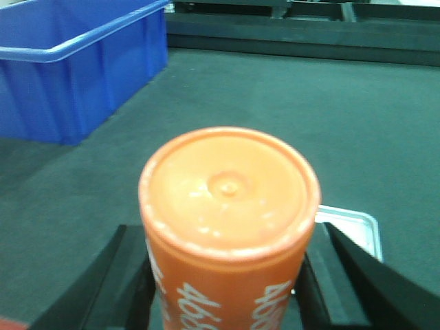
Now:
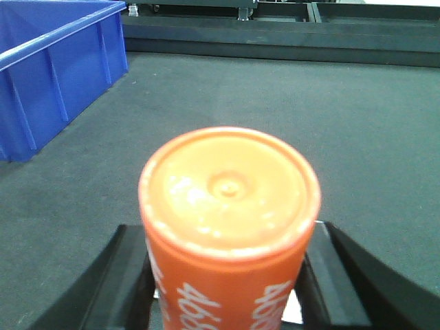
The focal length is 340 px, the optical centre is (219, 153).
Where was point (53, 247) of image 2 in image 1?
[104, 222]
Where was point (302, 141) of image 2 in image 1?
[338, 136]
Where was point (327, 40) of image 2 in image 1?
[364, 39]
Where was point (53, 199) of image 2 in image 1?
[102, 179]
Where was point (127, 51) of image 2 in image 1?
[168, 46]
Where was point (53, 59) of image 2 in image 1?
[104, 51]
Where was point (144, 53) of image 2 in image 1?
[181, 49]
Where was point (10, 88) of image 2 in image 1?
[67, 76]
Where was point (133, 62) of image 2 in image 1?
[173, 57]
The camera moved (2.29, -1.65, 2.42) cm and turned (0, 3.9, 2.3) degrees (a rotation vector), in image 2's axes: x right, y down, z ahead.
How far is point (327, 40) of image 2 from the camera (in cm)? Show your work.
Same point in image 1: (364, 39)
Lens distortion: small
Without the rotation = (364, 39) rotated by (0, -3.9, -2.3) degrees = (333, 37)
Disparity in x = 333 − 327 = 6 px, too small to triangulate
Estimated depth ≈ 90.4 cm
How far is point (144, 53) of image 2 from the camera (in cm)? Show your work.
Same point in image 1: (181, 49)
Lens distortion: small
Without the rotation = (181, 49) rotated by (0, -3.9, -2.3) degrees = (153, 50)
Disparity in x = 153 − 144 = 9 px, too small to triangulate
Estimated depth ≈ 100.6 cm
